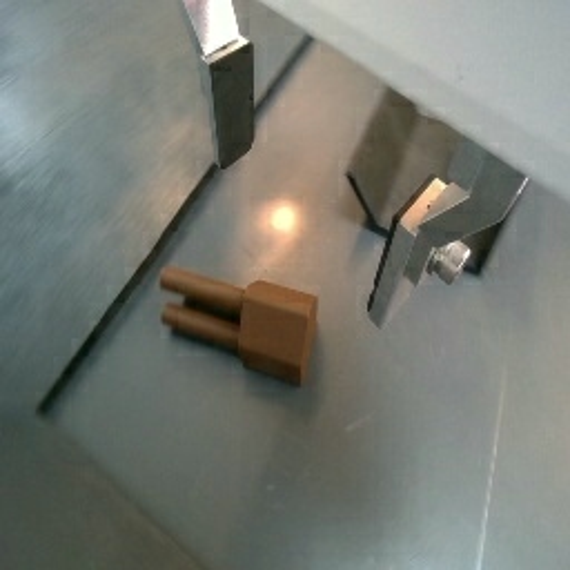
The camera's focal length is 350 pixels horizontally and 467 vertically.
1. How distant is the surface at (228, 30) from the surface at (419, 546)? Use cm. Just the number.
20
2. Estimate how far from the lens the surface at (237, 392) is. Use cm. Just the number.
22
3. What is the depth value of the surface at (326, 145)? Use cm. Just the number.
33
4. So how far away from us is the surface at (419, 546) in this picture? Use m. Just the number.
0.18
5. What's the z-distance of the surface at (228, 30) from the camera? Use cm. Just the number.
12
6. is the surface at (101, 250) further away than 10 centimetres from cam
Yes.
